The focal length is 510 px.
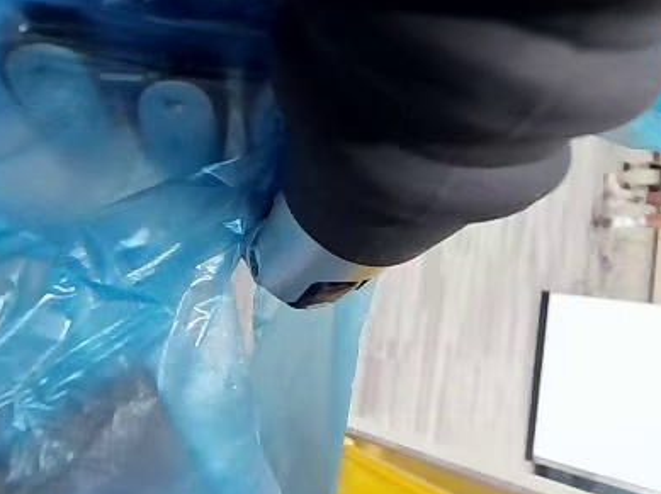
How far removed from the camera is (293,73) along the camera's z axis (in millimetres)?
93

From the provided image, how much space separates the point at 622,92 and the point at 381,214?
0.049 meters

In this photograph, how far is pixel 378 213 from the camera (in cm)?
11.1

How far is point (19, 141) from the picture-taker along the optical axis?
152 millimetres

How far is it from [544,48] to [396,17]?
0.071 ft

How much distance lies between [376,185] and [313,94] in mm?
21

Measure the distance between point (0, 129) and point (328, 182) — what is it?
11.6 cm

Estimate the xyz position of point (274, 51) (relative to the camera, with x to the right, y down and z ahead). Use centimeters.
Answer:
(-1.2, -4.0, 10.3)

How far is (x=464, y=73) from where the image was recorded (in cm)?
7.3

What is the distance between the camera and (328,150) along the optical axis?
0.095 m

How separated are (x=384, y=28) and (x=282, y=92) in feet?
0.101

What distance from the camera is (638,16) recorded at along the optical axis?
72 mm

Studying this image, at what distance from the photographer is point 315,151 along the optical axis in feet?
0.322

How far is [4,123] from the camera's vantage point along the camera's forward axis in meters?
0.152

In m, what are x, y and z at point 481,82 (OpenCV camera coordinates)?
(0.022, -0.024, 0.074)

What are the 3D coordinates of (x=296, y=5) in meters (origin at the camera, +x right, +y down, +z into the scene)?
(-0.006, -0.040, 0.081)

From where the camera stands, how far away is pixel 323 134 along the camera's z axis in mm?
94
